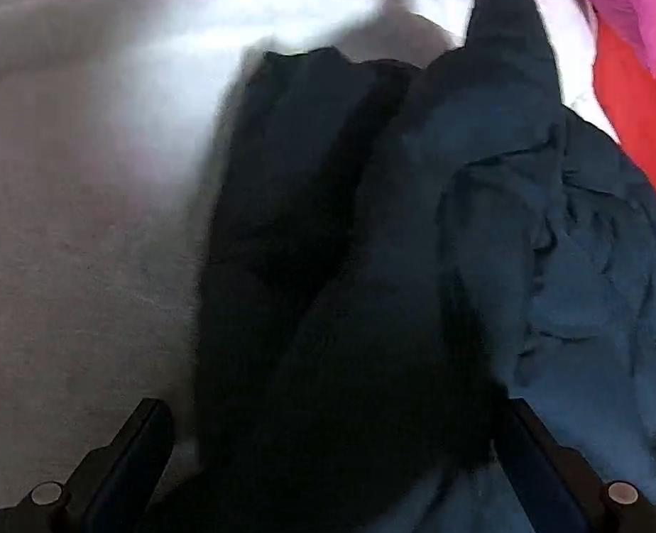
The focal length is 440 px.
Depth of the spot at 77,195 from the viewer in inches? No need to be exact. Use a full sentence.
The distance from the camera to the spot at 77,195 is 4 inches.
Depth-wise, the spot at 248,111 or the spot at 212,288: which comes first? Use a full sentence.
For the spot at 248,111 versus the spot at 212,288, closer to the camera is the spot at 212,288.
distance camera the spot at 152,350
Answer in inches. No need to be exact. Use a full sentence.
The camera sees the spot at 152,350 at a depth of 5 inches.
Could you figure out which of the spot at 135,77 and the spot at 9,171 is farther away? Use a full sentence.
Between the spot at 135,77 and the spot at 9,171, the one lying at greater depth is the spot at 135,77.
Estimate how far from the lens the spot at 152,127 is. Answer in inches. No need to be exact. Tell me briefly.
The depth at the spot at 152,127 is 5 inches.
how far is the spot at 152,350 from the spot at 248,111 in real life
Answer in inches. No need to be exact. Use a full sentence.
From the spot at 248,111 to the spot at 152,350 it is 3 inches.
